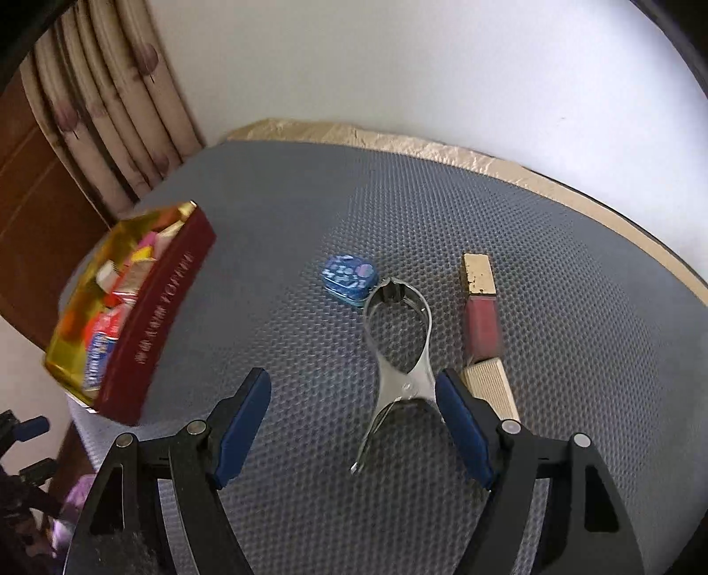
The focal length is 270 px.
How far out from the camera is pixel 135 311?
17.3 cm

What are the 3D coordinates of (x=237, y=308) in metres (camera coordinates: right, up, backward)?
(-0.095, -0.005, -0.212)

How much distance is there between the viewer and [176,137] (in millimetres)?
603

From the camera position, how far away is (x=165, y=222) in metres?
0.260

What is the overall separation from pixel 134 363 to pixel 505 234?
0.345 m

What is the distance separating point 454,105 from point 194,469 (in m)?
0.428

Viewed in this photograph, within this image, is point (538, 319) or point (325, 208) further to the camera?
point (325, 208)

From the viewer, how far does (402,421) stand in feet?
0.477

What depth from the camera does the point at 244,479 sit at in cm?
13.5

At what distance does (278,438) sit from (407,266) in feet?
0.510

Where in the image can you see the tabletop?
[553, 248]

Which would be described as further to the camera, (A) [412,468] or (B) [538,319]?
(B) [538,319]

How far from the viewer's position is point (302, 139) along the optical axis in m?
0.406

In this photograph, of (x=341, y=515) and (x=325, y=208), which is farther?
(x=325, y=208)

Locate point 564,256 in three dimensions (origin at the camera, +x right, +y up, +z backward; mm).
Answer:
(193, 42, -190)

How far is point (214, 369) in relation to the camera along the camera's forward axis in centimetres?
18.3

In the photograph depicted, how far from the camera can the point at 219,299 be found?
0.222 metres

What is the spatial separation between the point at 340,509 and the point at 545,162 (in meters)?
0.425
